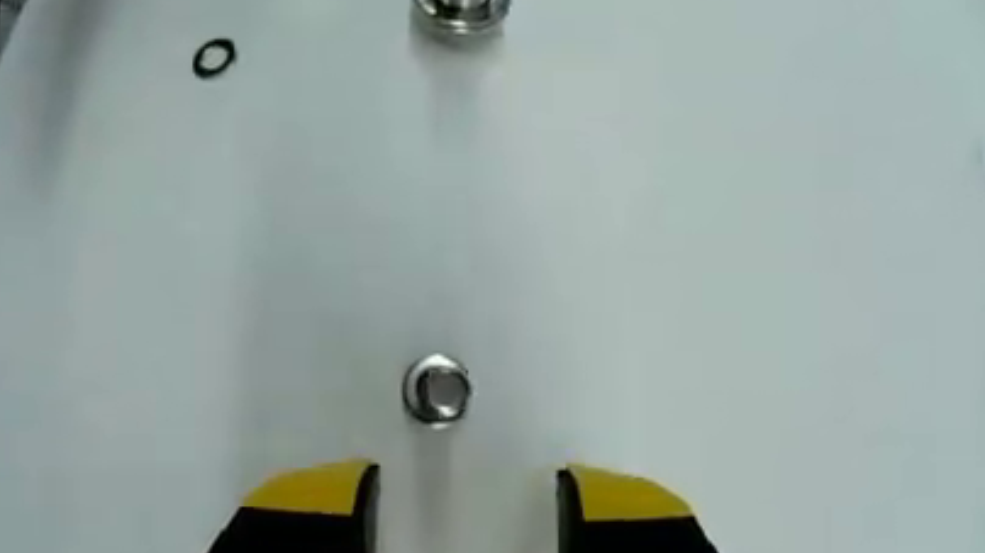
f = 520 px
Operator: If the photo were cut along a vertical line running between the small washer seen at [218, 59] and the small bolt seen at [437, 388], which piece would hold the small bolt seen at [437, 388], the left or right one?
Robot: right
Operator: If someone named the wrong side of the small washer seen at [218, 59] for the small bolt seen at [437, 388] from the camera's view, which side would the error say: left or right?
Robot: left
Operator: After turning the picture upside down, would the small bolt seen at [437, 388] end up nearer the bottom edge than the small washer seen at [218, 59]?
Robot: no
